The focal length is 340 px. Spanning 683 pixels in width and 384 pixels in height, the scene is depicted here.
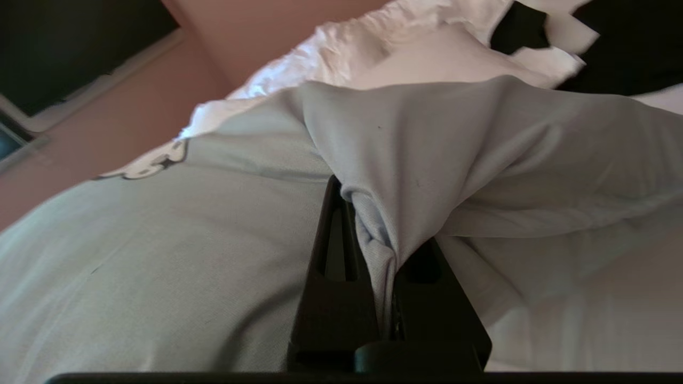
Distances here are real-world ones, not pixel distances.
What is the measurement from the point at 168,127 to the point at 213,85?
0.577 meters

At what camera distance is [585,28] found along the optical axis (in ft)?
2.067

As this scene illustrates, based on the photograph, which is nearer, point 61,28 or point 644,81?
point 644,81

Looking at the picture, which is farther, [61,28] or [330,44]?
[61,28]

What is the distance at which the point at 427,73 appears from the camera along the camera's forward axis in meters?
0.666

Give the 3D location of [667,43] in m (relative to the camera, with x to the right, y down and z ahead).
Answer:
(0.482, -0.224, 0.506)

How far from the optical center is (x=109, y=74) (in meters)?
2.273

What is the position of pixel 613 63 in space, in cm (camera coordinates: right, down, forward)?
(43.0, -20.9, 53.9)

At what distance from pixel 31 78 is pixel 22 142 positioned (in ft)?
1.203

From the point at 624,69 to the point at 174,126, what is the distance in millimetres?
2697

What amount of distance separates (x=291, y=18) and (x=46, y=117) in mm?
1625

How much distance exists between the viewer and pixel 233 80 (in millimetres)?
2972

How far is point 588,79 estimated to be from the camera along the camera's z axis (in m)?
0.552

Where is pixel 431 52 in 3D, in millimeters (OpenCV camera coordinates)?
(186, -297, 715)

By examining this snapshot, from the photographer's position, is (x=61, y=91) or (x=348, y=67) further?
(x=61, y=91)

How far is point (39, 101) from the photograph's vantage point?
1.940m

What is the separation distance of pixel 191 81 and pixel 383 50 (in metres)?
2.154

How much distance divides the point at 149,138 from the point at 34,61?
0.719 metres

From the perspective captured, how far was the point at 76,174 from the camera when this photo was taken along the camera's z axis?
2.076 m

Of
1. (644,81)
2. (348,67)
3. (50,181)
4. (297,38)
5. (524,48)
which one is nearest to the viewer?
(644,81)

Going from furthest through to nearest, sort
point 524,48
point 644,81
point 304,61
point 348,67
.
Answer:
1. point 304,61
2. point 348,67
3. point 524,48
4. point 644,81

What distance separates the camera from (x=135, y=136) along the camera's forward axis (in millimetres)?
2368

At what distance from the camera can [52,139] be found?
79.19 inches
